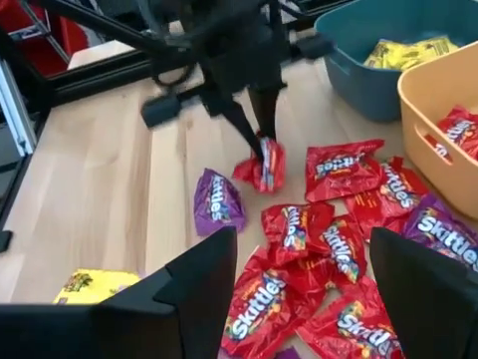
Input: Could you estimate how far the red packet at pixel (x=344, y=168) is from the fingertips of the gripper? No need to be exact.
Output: ~22 cm
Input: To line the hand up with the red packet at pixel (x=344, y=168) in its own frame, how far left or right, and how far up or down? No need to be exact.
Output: right: 5 cm; down: 4 cm
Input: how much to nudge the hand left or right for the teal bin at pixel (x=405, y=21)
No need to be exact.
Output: right: 16 cm
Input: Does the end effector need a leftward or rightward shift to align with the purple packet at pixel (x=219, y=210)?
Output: left
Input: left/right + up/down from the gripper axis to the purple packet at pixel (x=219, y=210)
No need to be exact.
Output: left: 7 cm; down: 8 cm
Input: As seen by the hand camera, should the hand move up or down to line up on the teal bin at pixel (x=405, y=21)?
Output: up
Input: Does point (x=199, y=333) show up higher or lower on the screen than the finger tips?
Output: lower
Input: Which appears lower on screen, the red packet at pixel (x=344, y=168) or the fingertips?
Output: the fingertips
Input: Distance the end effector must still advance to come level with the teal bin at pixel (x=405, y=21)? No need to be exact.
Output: ~38 cm
